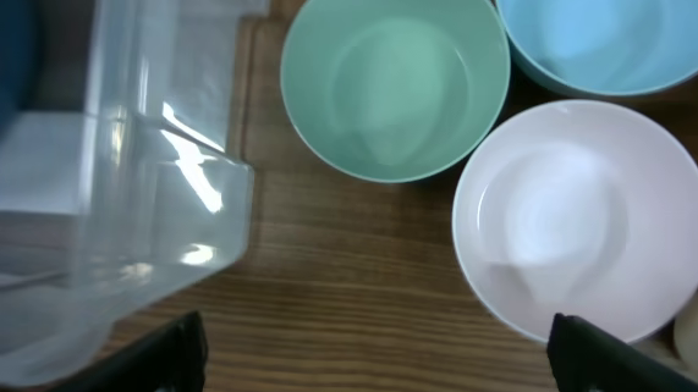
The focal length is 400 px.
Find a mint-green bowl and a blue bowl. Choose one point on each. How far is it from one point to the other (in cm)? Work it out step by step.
Mint-green bowl: pixel (395, 72), depth ≈ 24.9 cm
Blue bowl: pixel (617, 29), depth ≈ 23.5 cm
Difference in the image plane ≈ 13.5 cm
Depth difference = 24.9 - 23.5 = 1.4 cm
Straight-line distance = sqrt(difference in the image plane^2 + depth difference^2) = sqrt(13.5^2 + 1.4^2) = 13.6 cm
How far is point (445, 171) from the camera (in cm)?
24.4
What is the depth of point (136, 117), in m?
0.141
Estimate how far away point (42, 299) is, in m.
0.269
